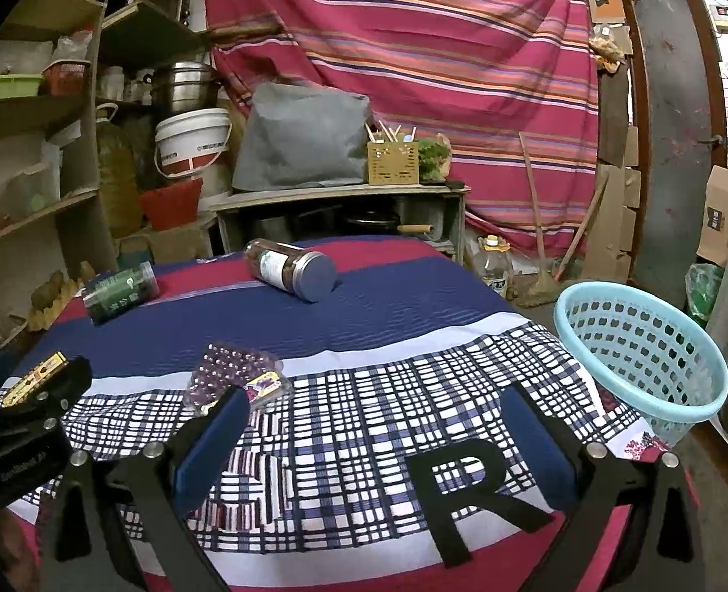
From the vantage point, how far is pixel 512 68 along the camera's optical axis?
99.5cm

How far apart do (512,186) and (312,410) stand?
4.644 ft

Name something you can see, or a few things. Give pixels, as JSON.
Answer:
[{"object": "tray", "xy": [235, 379]}, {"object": "light blue basket", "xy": [643, 362]}]

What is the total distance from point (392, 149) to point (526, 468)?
0.872 metres

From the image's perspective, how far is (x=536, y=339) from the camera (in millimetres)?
247

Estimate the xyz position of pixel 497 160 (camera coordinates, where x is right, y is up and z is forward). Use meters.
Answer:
(0.608, 0.624, 1.220)

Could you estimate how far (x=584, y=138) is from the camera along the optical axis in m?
1.140

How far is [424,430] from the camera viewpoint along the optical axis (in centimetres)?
18.8

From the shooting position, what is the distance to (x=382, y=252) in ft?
1.562

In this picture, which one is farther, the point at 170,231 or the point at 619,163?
the point at 619,163

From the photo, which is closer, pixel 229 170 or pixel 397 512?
pixel 397 512

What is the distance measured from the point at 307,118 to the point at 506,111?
36.03 inches

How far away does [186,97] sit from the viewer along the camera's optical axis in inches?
30.91

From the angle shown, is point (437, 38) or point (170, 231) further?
point (437, 38)

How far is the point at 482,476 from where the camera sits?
0.151 metres

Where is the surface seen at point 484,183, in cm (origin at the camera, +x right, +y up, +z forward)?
(54.3, 51.0, 125.7)

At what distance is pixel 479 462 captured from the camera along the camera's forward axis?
160mm

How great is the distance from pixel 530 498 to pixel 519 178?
1.457 meters
